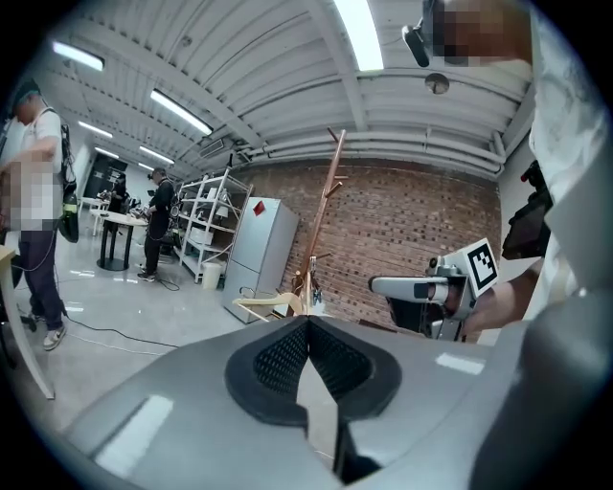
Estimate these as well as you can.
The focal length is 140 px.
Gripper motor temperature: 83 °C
Question: Tell me the distance from the viewpoint to the stand at (319, 215).
Answer: 62 cm

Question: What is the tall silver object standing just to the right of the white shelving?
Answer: It is a refrigerator.

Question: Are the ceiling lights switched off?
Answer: No, they're on.

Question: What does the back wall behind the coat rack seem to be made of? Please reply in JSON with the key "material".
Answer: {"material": "brick"}

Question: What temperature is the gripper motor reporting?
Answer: 83 °C

